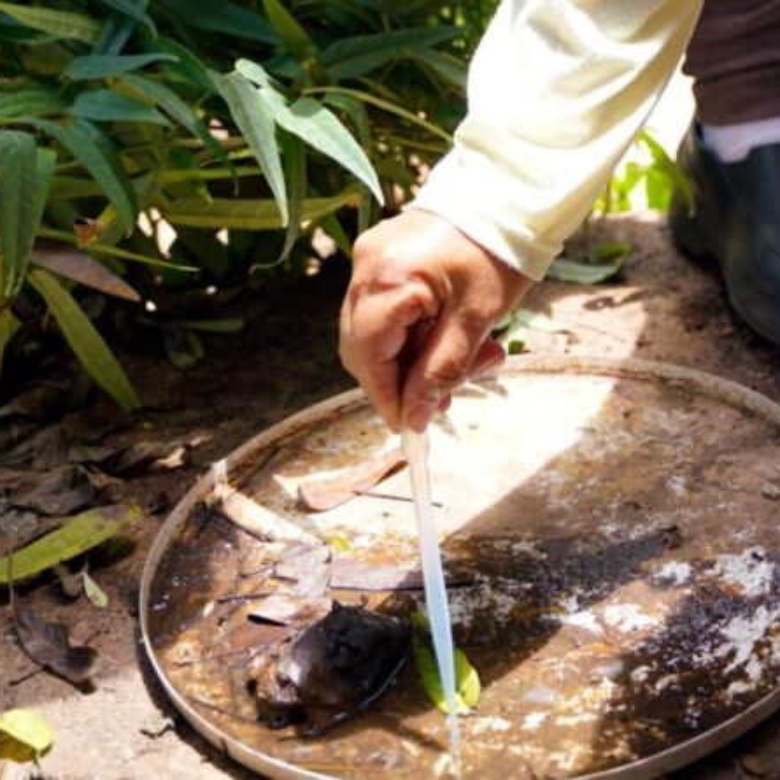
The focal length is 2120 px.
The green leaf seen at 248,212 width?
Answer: Edge to edge, the green leaf seen at 248,212 spans 2.2 cm.
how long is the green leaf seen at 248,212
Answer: Taking its longest dimension, the green leaf seen at 248,212 measures about 15.0 cm.
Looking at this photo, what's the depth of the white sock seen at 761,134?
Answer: The white sock seen at 761,134 sits 182.3 cm from the camera.
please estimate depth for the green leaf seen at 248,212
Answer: The green leaf seen at 248,212 sits 164.6 cm from the camera.
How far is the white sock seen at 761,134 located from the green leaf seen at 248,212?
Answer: Taking depth into account, the white sock seen at 761,134 and the green leaf seen at 248,212 are 45.4 cm apart.
